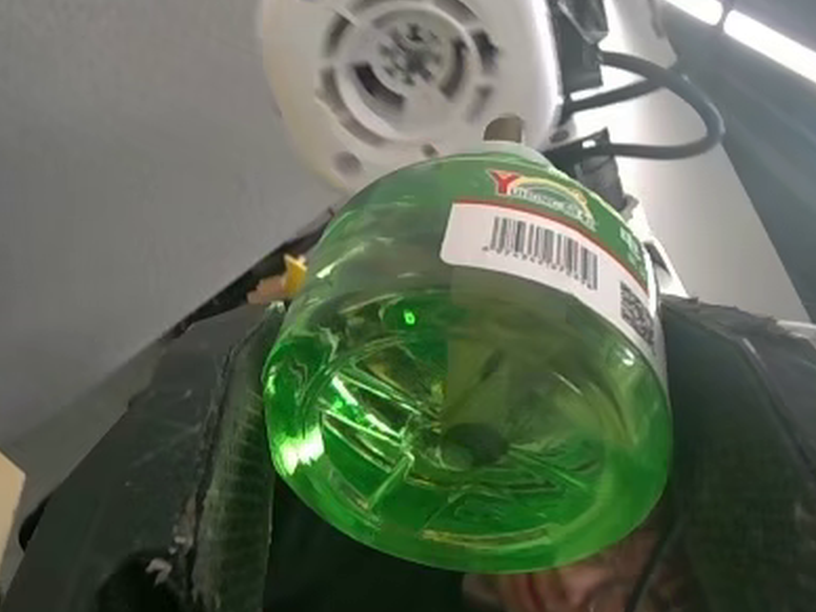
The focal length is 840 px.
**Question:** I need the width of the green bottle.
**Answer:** 4 cm

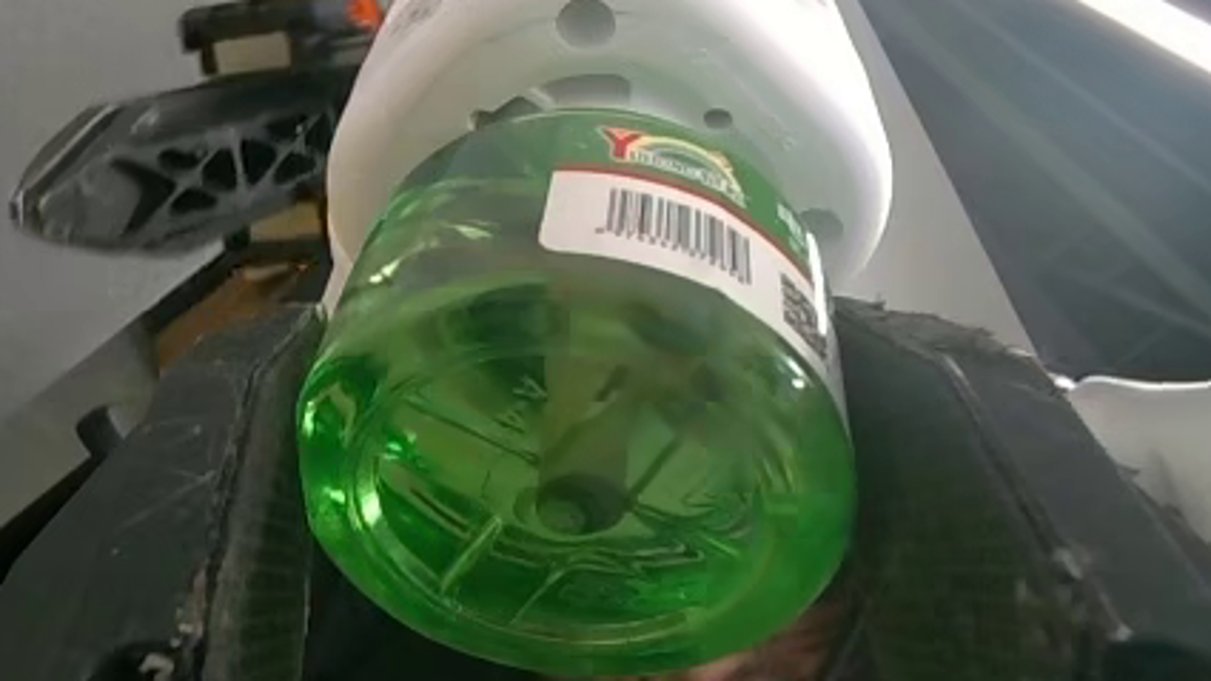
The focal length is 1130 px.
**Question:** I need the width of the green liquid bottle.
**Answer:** 4 cm

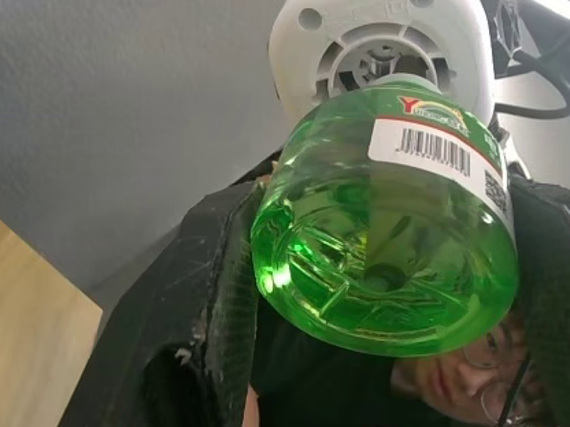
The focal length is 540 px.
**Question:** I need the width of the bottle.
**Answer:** 4 cm

